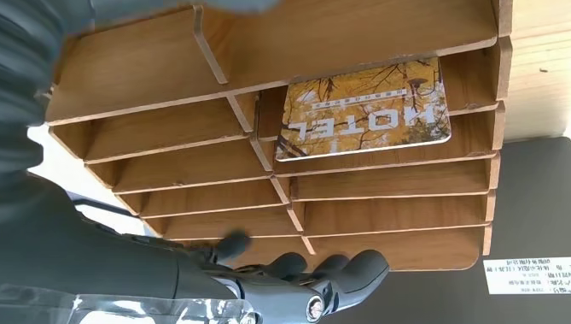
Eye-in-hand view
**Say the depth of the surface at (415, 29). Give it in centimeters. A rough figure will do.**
~12 cm

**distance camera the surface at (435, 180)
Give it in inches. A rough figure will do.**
~7 in

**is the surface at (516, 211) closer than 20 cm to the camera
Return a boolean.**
false

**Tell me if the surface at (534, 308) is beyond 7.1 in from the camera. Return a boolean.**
true

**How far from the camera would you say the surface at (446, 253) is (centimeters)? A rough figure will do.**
~20 cm

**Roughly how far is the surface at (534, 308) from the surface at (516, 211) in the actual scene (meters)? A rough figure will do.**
~0.08 m

